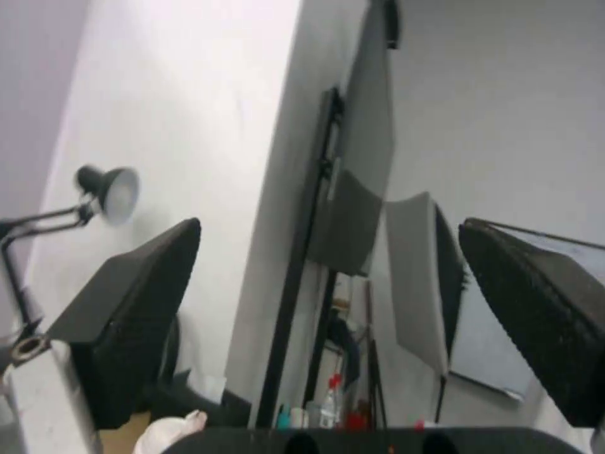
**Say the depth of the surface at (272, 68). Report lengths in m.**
0.811m.

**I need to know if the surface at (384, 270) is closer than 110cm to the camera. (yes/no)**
no

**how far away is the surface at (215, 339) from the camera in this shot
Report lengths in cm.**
About 83.3cm from the camera.

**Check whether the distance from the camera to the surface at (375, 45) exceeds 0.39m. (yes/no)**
yes

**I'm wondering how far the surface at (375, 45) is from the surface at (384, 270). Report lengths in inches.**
That's roughly 79.5in.

